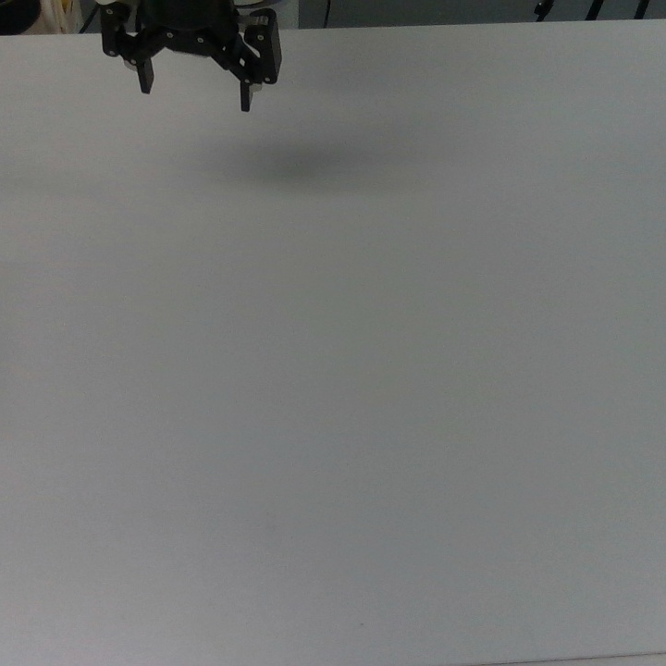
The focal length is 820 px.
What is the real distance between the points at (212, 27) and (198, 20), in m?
0.034
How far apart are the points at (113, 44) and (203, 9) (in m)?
0.116
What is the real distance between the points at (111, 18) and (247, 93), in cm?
13.1
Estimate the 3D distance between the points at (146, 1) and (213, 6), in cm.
5.1
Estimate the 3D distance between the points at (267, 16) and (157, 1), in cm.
9.6
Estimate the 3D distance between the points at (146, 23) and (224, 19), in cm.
6.8
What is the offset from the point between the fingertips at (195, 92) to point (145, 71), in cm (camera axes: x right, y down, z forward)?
-4.2, -1.2, -2.3
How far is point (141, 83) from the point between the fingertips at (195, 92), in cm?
4.9
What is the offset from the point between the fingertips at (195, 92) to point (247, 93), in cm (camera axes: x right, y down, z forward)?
5.0, 0.7, -2.2
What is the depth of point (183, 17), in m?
0.630
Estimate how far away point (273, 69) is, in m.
0.704
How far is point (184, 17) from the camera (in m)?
0.630
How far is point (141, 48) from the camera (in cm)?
69.7
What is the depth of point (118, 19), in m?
0.679
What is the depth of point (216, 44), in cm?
68.3
